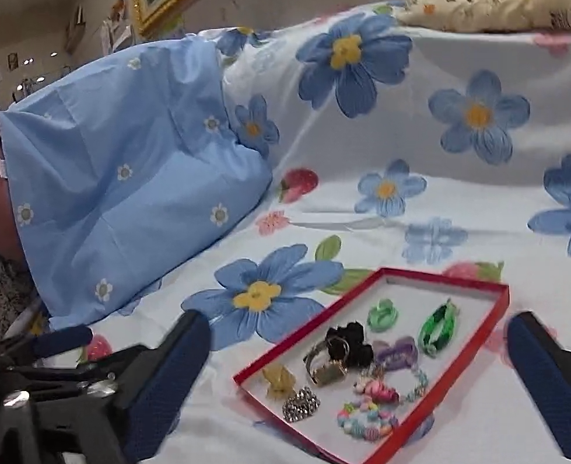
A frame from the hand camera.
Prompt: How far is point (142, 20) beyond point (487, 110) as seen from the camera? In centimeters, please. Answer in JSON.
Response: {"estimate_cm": 97.6}

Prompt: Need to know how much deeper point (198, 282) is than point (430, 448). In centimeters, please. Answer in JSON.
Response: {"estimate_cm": 44.1}

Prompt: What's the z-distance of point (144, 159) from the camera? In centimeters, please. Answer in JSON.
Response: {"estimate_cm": 90.5}

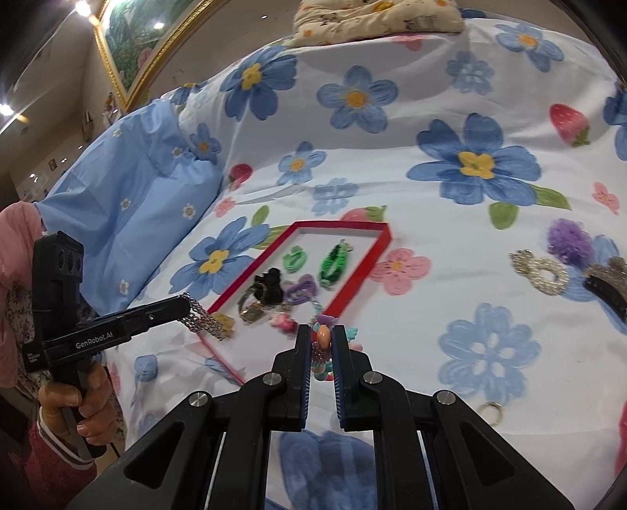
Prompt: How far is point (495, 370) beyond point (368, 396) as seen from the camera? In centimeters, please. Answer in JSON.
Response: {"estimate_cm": 9.4}

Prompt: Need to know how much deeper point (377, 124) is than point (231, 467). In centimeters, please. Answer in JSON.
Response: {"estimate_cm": 41.7}

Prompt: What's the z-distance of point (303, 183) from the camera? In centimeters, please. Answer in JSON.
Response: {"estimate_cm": 55.6}

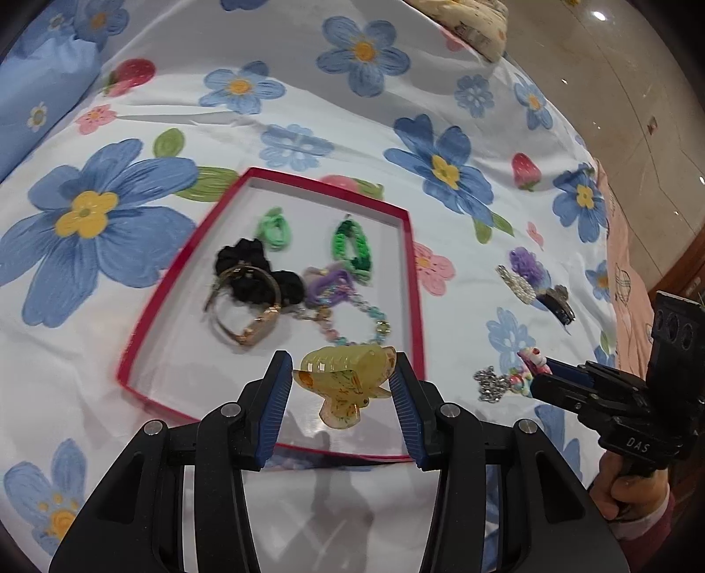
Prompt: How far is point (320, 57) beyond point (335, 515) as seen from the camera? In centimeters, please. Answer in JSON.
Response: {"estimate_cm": 22.8}

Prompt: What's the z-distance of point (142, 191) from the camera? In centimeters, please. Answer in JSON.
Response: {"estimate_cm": 23.5}

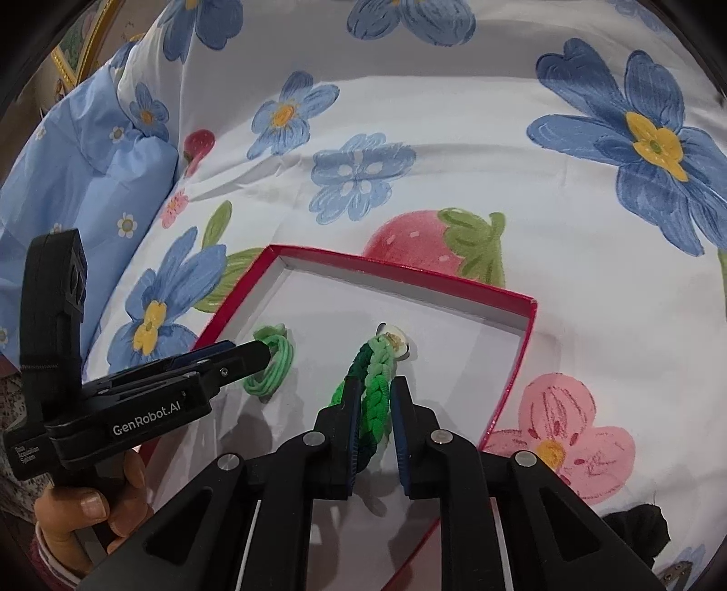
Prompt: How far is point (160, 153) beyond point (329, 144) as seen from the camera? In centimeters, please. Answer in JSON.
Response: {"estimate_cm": 13.1}

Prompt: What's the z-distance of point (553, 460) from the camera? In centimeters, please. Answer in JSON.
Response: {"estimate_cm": 9.2}

